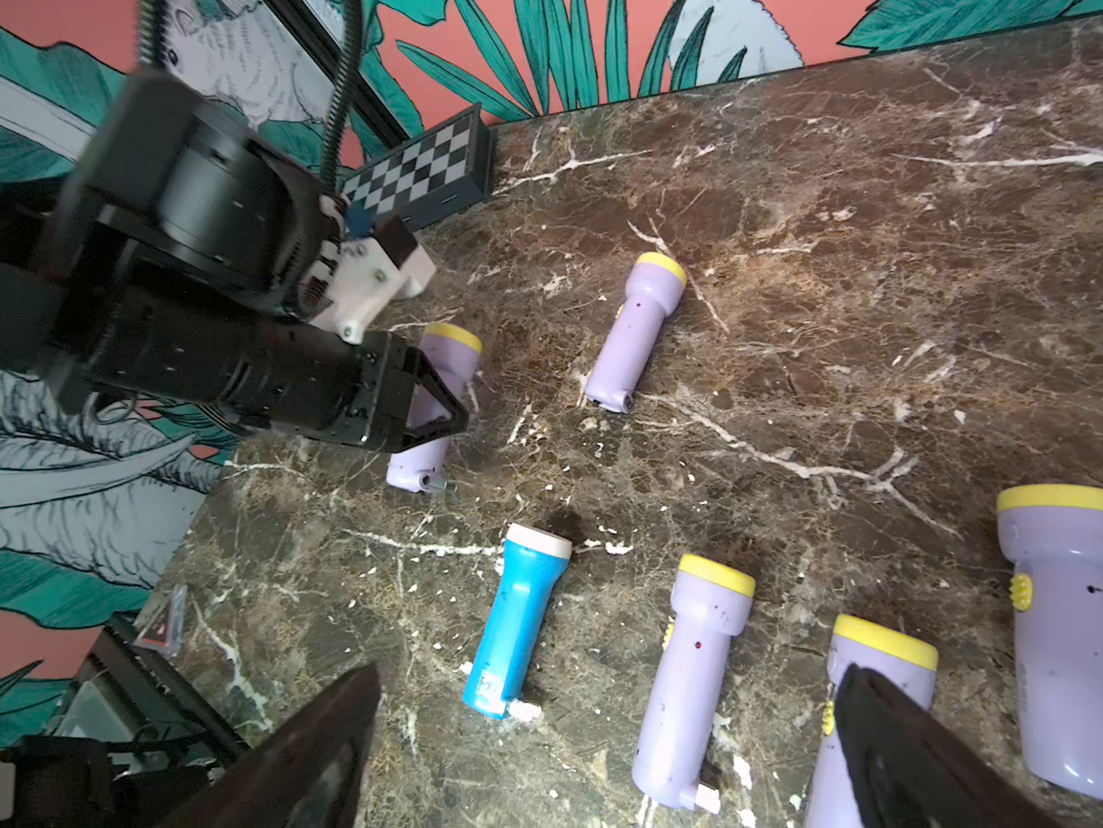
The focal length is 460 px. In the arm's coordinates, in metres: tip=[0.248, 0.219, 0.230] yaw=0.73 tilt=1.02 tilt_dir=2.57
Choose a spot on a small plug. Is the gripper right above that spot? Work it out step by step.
Small plug: pixel (440, 486)
Going straight down, the gripper lands at: (753, 697)
Offset right in the picture ≈ -0.232 m
Offset up in the picture ≈ 0.142 m
Picture right, in the arm's axes = (cos(yaw), sin(yaw)) = (cos(0.73), sin(0.73)) = (0.745, 0.667)
Picture up, in the arm's axes = (-sin(yaw), cos(yaw)) = (-0.667, 0.745)
Move = offset right × picture right + offset up × picture up = -0.232 × (0.745, 0.667) + 0.142 × (-0.667, 0.745) = (-0.268, -0.049) m
Target = tip + move = (0.248, 0.219) + (-0.268, -0.049) = (-0.020, 0.170) m
Length of the move = √((-0.268)² + (-0.049)²) = 0.272 m
Lined up (within 0.02 m)? 0.272 ≥ 0.02, so no
